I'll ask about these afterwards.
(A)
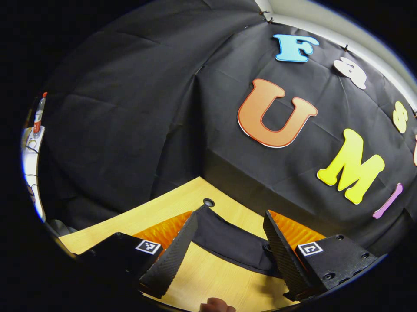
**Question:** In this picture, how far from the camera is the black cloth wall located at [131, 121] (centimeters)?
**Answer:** 53.4

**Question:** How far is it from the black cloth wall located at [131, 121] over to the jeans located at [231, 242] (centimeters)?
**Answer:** 65.4

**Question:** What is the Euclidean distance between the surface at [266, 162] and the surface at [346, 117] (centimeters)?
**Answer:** 45.7

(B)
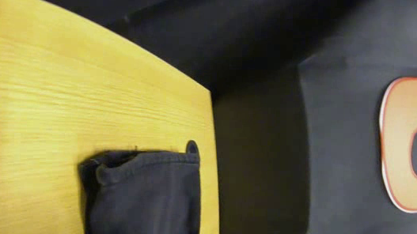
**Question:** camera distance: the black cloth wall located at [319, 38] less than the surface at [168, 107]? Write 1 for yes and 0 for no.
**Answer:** 0

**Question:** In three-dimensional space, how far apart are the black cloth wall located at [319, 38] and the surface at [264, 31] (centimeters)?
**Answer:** 11.6

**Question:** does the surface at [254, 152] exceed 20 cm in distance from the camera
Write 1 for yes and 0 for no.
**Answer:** 1

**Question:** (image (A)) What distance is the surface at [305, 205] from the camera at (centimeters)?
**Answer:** 46.8

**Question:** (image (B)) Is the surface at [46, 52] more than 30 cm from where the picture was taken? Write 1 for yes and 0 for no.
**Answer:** 0

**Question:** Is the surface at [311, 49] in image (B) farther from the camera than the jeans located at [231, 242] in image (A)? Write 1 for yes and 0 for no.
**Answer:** 1

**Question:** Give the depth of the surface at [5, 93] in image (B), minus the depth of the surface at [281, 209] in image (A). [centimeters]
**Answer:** -41.9

